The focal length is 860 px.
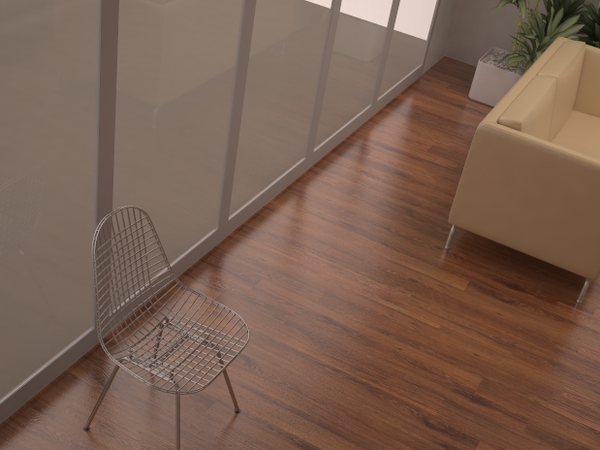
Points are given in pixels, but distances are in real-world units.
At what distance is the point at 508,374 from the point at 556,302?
759 millimetres

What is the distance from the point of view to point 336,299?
438 centimetres

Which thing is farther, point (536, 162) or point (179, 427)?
point (536, 162)

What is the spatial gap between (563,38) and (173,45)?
3355mm

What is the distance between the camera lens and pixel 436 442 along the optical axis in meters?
3.65

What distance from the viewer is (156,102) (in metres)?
3.51

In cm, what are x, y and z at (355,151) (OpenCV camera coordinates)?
(37, -49, 576)

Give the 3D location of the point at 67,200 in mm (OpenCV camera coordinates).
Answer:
(-870, -91, 3197)

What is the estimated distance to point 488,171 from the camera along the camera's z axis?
461 cm

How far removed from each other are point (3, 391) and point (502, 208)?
108 inches

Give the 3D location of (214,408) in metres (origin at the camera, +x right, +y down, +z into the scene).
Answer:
(-0.36, 0.78, 3.61)

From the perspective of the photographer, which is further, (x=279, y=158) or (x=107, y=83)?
(x=279, y=158)

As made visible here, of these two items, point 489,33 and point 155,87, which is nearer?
point 155,87

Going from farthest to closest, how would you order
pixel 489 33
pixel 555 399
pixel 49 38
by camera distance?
pixel 489 33 > pixel 555 399 > pixel 49 38

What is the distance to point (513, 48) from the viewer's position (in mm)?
6633

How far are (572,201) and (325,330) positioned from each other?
4.81 ft

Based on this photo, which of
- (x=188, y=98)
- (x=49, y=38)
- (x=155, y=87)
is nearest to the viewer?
(x=49, y=38)

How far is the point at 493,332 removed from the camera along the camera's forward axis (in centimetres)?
436

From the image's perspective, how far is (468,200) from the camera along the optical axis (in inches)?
186

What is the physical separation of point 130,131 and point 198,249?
1110 mm

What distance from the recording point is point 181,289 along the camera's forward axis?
4248 mm

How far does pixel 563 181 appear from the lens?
4.44 meters

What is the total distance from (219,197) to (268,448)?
1440mm
